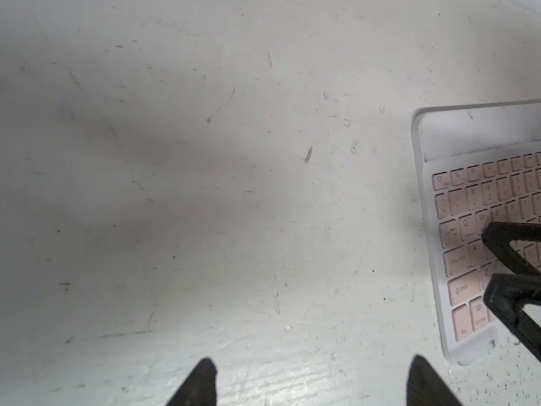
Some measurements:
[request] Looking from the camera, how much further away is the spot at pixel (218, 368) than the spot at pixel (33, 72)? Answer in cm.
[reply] 2.5 centimeters
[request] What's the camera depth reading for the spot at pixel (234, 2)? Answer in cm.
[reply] 14.9 centimeters
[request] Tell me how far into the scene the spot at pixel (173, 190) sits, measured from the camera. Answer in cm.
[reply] 14.1 centimeters
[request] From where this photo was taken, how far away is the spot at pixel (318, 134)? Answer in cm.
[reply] 16.9 centimeters
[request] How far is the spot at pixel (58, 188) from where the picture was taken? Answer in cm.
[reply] 12.7 centimeters
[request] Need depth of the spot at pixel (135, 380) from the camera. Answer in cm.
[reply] 13.6 centimeters
